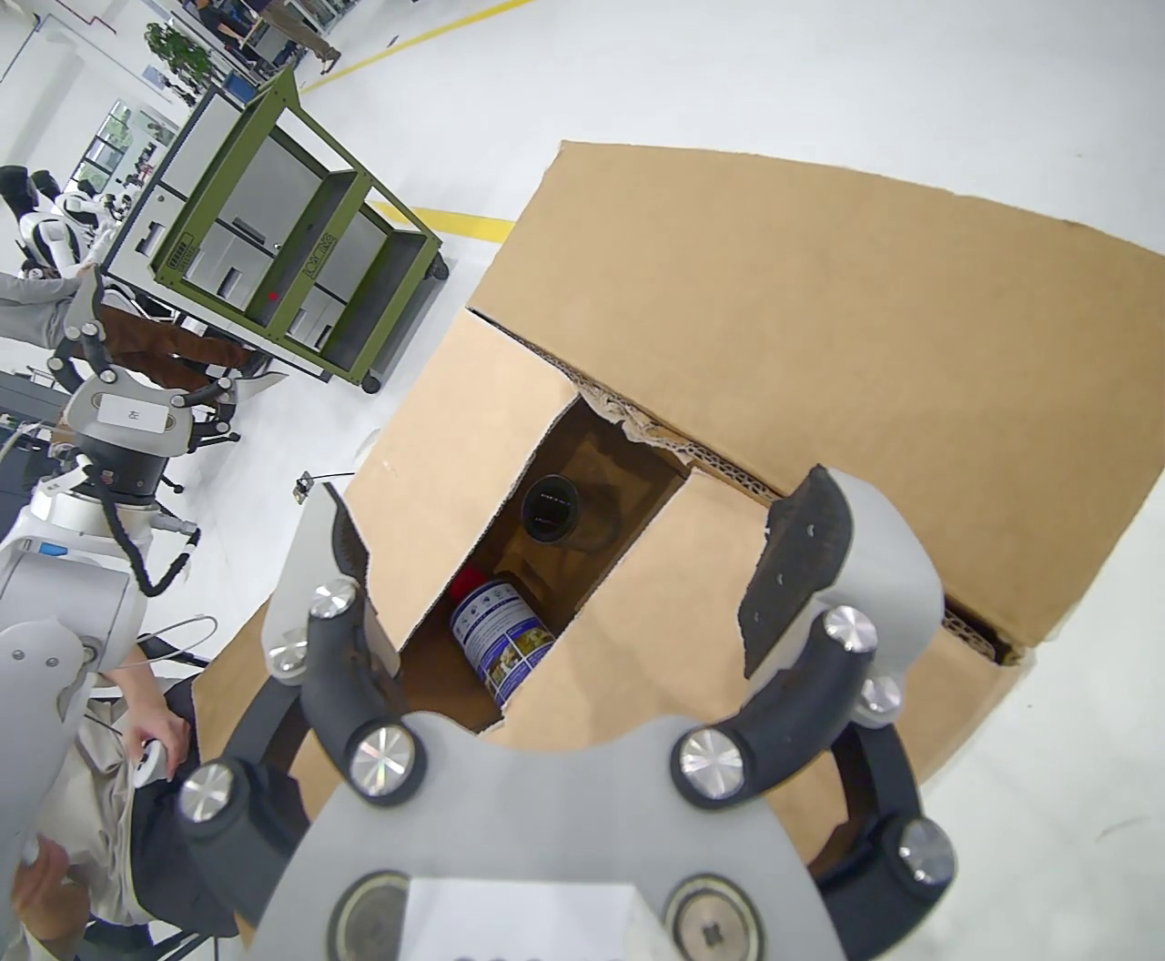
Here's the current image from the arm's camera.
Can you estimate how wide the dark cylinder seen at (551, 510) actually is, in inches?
2 inches.
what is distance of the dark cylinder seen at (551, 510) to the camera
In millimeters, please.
332 millimeters.
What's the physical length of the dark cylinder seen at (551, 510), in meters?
0.08 meters.
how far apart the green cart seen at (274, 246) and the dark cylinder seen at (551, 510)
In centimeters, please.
175 centimeters.
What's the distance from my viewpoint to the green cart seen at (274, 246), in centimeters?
151 centimeters.
